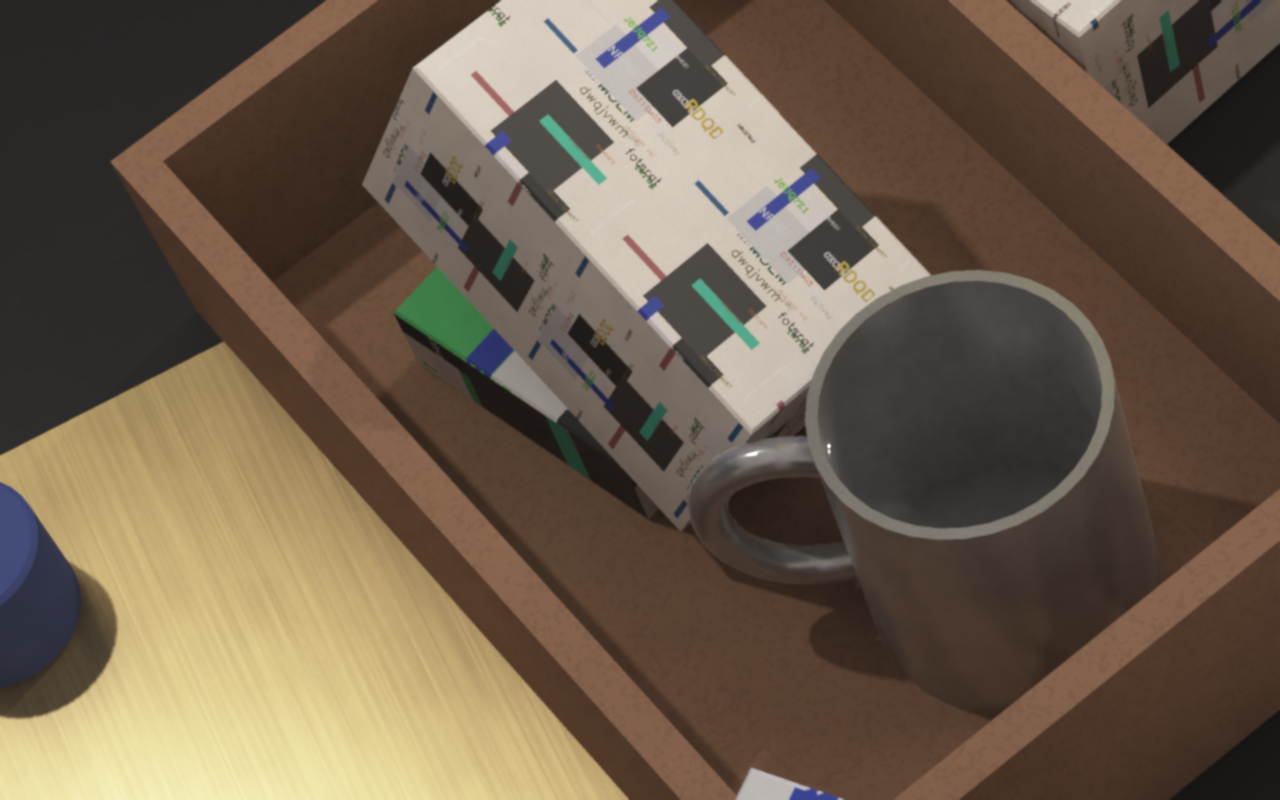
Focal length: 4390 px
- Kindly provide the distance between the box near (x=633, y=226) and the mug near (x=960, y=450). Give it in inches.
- 4.4 in.
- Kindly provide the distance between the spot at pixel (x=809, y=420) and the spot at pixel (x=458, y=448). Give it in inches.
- 6.2 in.
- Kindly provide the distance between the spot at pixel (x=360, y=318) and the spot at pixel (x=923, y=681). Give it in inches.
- 8.0 in.
